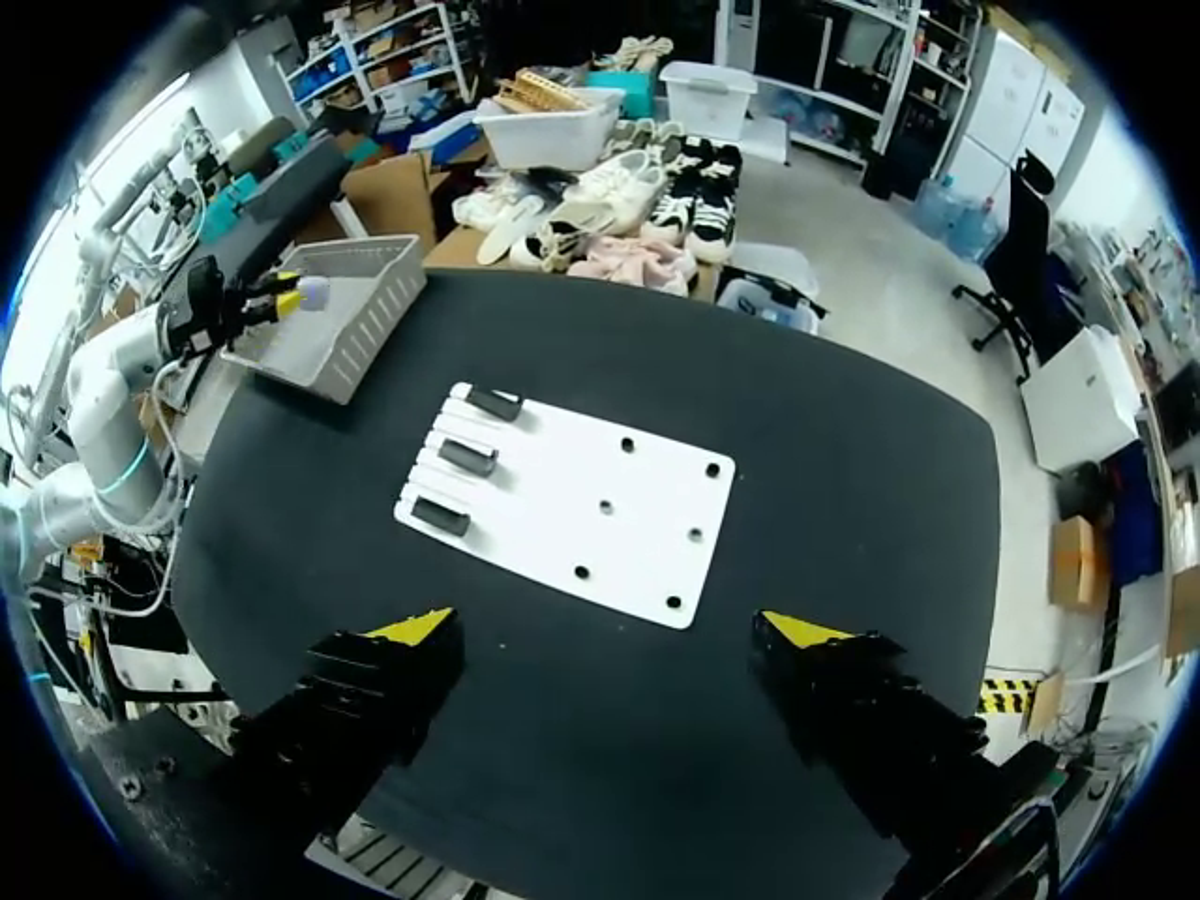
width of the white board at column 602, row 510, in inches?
6.3 inches, roughly.
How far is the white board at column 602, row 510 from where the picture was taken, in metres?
I'd say 0.342 metres.
